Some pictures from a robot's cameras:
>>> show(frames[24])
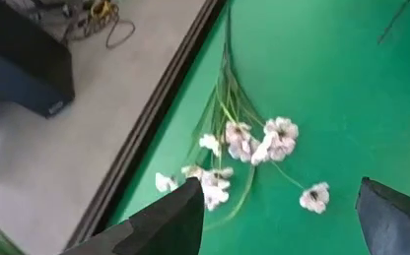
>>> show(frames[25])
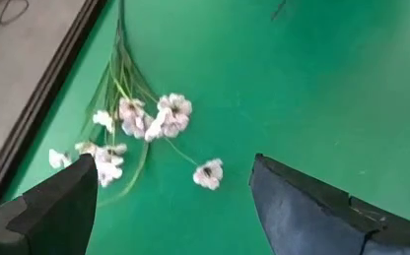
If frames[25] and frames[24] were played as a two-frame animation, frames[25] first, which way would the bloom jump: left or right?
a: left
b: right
b
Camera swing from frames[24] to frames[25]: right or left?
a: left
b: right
b
